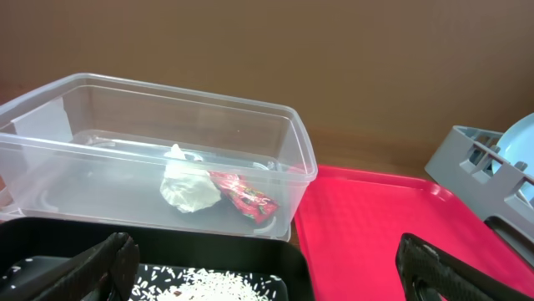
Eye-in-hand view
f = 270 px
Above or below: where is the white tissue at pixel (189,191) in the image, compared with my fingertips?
above

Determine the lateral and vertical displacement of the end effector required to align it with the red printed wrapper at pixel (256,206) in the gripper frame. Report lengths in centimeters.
left 1.1 cm; down 10.2 cm

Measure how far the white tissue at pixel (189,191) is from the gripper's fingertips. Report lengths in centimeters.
roughly 18.9 cm

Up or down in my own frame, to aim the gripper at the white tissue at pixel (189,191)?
down

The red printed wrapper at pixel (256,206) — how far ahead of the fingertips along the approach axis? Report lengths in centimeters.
roughly 15.7 cm

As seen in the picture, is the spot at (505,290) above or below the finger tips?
below

